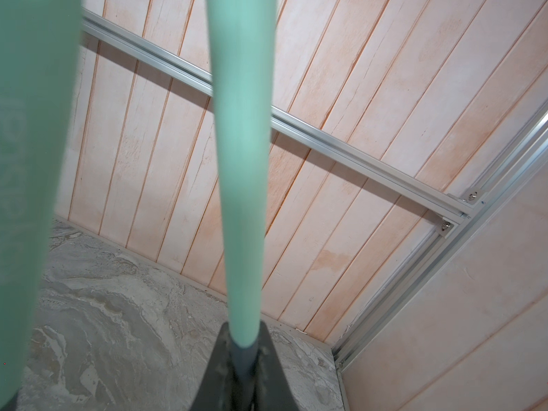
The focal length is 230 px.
Query: I'm trying to tell which is farther from the camera, the surface at (134, 132) or the surface at (356, 400). Reply in plain English.
Result: That's the surface at (356, 400).
Query: Out of the surface at (162, 384) and the surface at (317, 33), which one is the farther away? Reply in plain English.
Result: Probably the surface at (317, 33).
Query: Calculate the distance from the surface at (283, 119) to the surface at (313, 347). Reply in plain English.
Result: Just about 45.4 cm.
